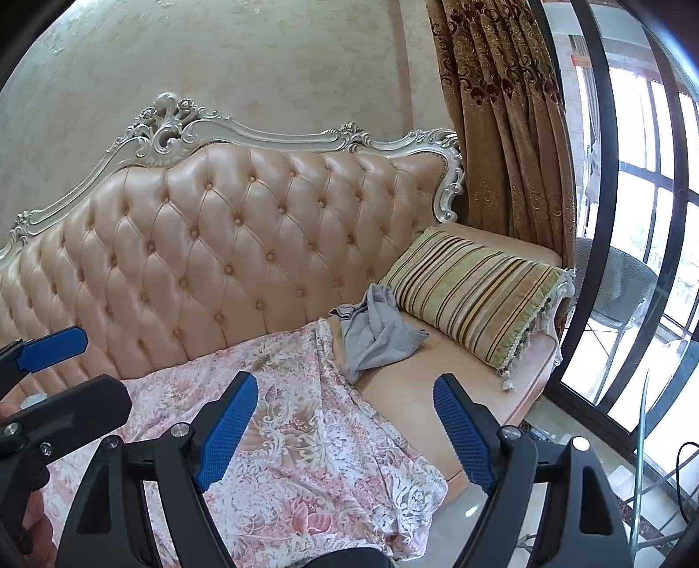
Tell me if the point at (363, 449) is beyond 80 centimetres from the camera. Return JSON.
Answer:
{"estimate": false}
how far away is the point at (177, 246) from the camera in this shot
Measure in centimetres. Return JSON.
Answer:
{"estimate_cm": 64.5}
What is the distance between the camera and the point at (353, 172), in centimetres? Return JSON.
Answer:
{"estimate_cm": 90.0}
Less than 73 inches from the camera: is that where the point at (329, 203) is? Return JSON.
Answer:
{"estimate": true}
